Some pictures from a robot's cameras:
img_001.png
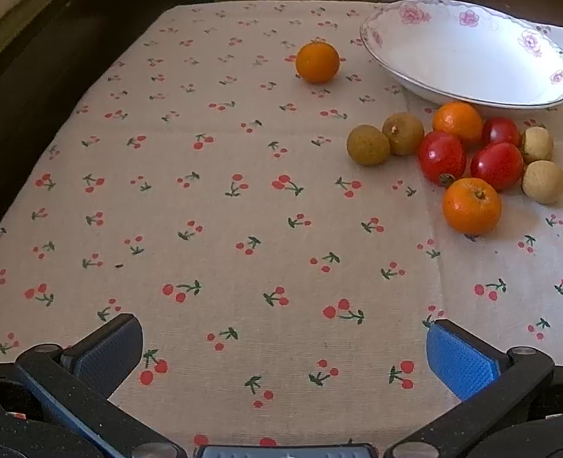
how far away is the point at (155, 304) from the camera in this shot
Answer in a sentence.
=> The point at (155, 304) is at a depth of 212 mm.
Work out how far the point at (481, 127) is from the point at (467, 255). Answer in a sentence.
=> Taking depth into account, the point at (481, 127) and the point at (467, 255) are 92 mm apart.
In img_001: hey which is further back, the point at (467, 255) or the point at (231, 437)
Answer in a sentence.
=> When the point at (467, 255) and the point at (231, 437) are compared by camera distance, the farther is the point at (467, 255).
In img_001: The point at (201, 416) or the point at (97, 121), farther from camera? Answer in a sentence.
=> Depth comparison of the point at (201, 416) and the point at (97, 121): the farther is the point at (97, 121).
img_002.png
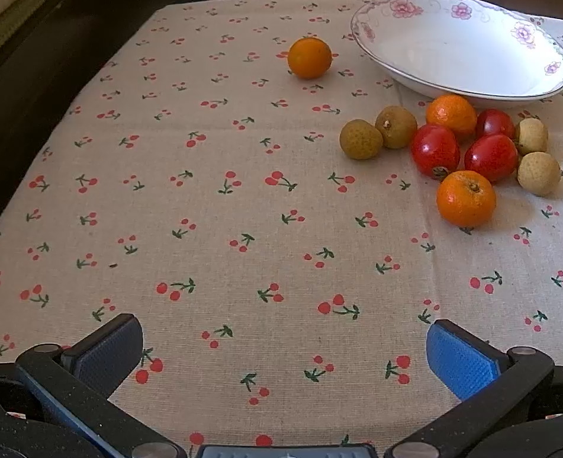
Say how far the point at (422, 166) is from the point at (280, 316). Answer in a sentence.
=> Measured point to point, the point at (422, 166) and the point at (280, 316) are 120 mm apart.
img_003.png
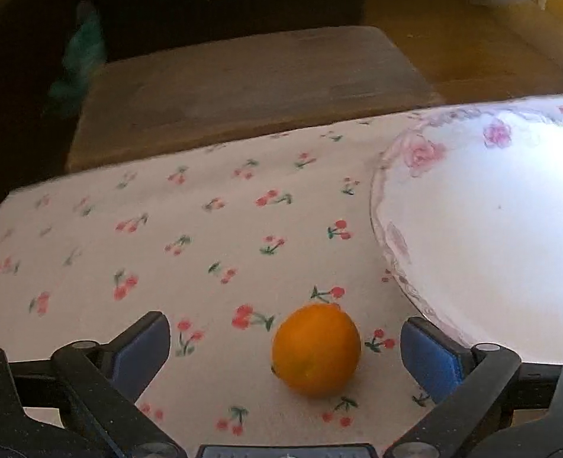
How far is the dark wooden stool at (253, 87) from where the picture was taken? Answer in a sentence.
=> In camera coordinates, the dark wooden stool at (253, 87) has a depth of 323 mm.
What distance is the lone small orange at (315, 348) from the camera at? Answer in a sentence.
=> The estimated depth of the lone small orange at (315, 348) from the camera is 152 mm.
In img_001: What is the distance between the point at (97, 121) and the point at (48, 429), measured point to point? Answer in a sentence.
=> The segment joining the point at (97, 121) and the point at (48, 429) has a length of 286 mm.
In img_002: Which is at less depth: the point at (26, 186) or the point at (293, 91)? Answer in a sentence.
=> From the camera's viewpoint, the closer of the point at (26, 186) and the point at (293, 91) is the point at (26, 186).
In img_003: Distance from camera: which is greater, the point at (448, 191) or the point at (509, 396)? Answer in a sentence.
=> Checking the point at (448, 191) against the point at (509, 396), the farther from the camera turns out to be the point at (448, 191).
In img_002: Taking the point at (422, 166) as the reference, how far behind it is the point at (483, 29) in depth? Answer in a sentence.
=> Relative to the camera, the point at (483, 29) is deeper than the point at (422, 166) by 107 mm.
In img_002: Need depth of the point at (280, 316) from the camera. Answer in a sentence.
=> The distance between the lens and the point at (280, 316) is 206 mm.
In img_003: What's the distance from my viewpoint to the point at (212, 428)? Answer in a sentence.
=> The depth of the point at (212, 428) is 155 mm.
